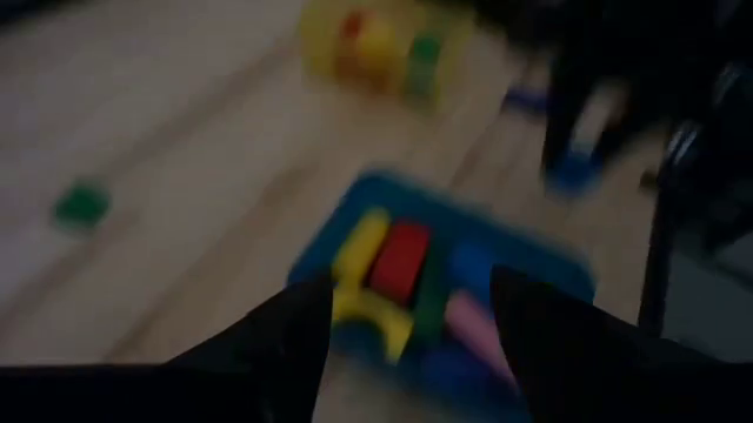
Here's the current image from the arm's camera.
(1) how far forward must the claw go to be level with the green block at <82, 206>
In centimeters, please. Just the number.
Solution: 21
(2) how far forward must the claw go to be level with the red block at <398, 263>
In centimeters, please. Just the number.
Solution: 16
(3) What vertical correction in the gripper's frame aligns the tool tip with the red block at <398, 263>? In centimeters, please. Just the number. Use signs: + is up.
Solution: -8
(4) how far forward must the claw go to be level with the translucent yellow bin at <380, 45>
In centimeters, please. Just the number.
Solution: 36
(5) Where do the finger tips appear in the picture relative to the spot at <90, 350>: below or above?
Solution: above
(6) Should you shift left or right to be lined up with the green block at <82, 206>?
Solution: left
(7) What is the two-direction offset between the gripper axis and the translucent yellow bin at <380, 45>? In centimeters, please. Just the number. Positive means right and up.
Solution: [-1, 9]
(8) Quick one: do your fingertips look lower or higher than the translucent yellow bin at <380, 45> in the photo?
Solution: lower
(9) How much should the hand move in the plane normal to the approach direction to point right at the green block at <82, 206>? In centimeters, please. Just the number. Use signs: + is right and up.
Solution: [-26, -5]
